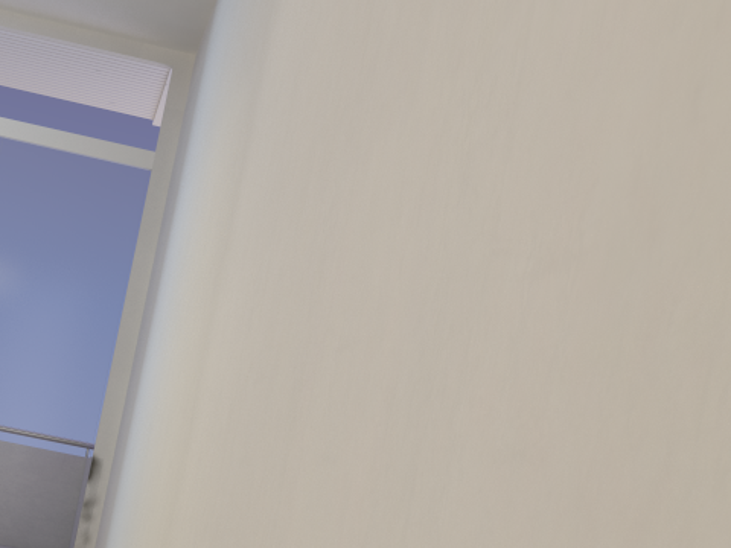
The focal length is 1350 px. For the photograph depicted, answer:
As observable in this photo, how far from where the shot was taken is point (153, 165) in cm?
905

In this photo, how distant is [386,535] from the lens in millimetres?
1739

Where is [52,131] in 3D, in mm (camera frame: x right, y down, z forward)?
(-2088, -955, 8920)

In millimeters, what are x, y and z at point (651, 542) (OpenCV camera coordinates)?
(210, 200, 1020)

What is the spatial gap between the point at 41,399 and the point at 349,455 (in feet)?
22.9

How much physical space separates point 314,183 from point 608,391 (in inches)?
72.3

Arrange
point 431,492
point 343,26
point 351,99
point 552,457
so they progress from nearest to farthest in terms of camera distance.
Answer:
1. point 552,457
2. point 431,492
3. point 351,99
4. point 343,26

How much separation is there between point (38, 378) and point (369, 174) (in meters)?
6.73

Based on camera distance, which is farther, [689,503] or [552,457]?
[552,457]

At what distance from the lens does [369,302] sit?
2.14 meters

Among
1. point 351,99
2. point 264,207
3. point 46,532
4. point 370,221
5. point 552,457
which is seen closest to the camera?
point 552,457

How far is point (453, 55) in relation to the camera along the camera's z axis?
197 centimetres

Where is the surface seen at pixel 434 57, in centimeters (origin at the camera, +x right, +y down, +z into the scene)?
(10, -33, 208)

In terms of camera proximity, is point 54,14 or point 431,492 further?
point 54,14

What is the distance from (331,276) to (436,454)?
94 centimetres

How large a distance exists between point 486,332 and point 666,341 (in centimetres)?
46

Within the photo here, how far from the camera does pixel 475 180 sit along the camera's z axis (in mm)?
1704

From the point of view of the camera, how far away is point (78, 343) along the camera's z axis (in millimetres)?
8794

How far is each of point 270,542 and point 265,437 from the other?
0.36 meters

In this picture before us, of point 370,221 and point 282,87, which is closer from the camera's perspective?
point 370,221

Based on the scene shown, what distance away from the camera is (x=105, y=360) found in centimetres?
882

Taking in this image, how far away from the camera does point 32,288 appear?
877 centimetres

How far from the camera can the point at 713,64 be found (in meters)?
1.11
